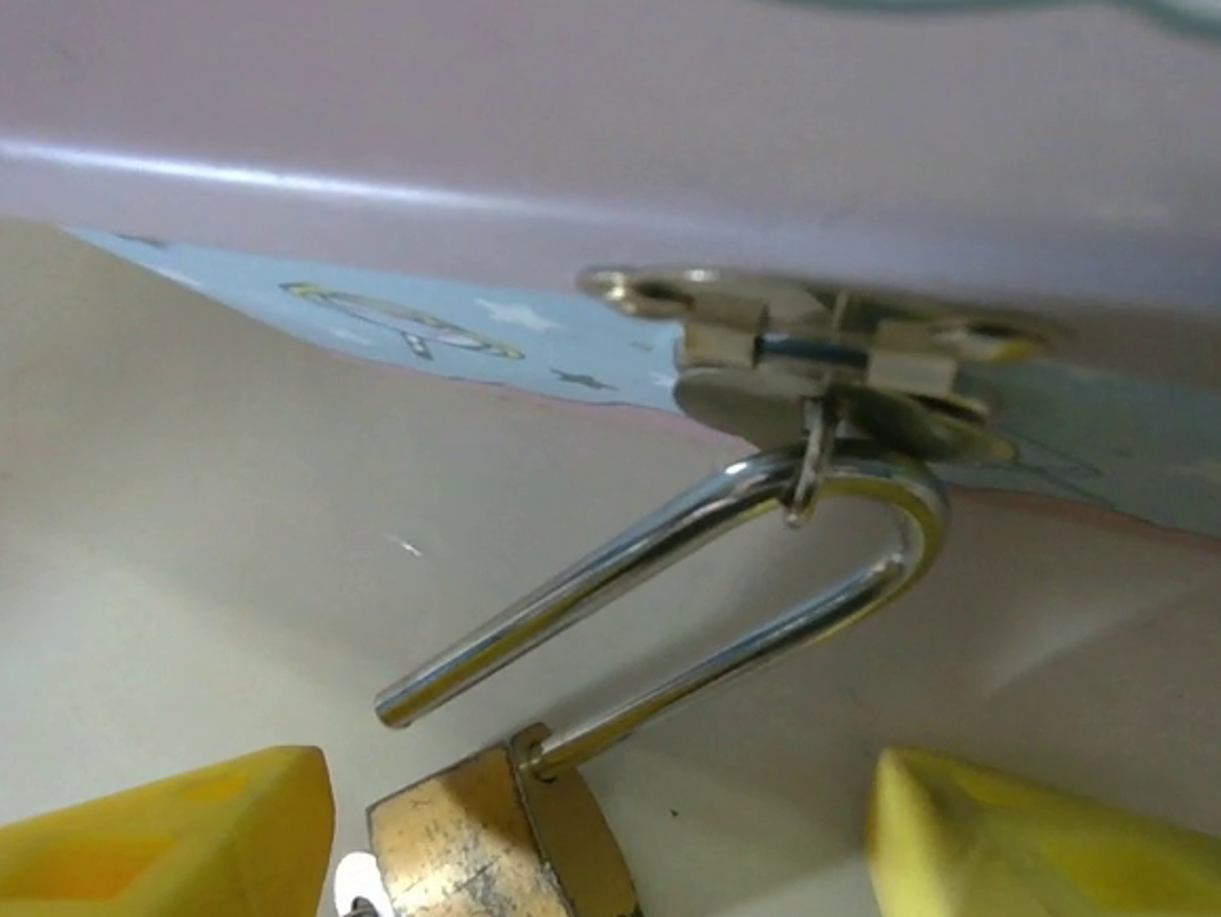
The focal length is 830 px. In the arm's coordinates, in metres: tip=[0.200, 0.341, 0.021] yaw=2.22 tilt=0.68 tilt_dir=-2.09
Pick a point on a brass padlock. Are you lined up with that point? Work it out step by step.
Brass padlock: pixel (505, 877)
Where the gripper would land if lowered vertically: (634, 774)
Gap right in the image ≈ -0.009 m
Gap up in the image ≈ -0.009 m
Image right, in the arm's axes = (cos(yaw), sin(yaw)) = (cos(2.22), sin(2.22)) = (-0.605, 0.797)
Image up, in the arm's axes = (-sin(yaw), cos(yaw)) = (-0.797, -0.605)
Move = gap right × image right + gap up × image up = -0.009 × (-0.605, 0.797) + (-0.009) × (-0.797, -0.605) = (0.013, -0.002) m
New position = tip + move = (0.200, 0.341) + (0.013, -0.002) = (0.213, 0.339) m
Length of the move = √(0.013² + (-0.002)²) = 0.013 m
Lined up (within 0.02 m)? 0.013 < 0.02, so yes
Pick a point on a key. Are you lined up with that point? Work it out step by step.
Key: pixel (358, 877)
Where the gripper would land if lowered vertically: (634, 774)
Gap right in the image ≈ -0.038 m
Gap up in the image ≈ -0.016 m
Image right, in the arm's axes = (cos(yaw), sin(yaw)) = (cos(2.22), sin(2.22)) = (-0.605, 0.797)
Image up, in the arm's axes = (-sin(yaw), cos(yaw)) = (-0.797, -0.605)
Move = gap right × image right + gap up × image up = -0.038 × (-0.605, 0.797) + (-0.016) × (-0.797, -0.605) = (0.036, -0.021) m
New position = tip + move = (0.200, 0.341) + (0.036, -0.021) = (0.236, 0.320) m
Length of the move = √(0.036² + (-0.021)²) = 0.042 m
Lined up (within 0.02 m)? 0.042 ≥ 0.02, so no
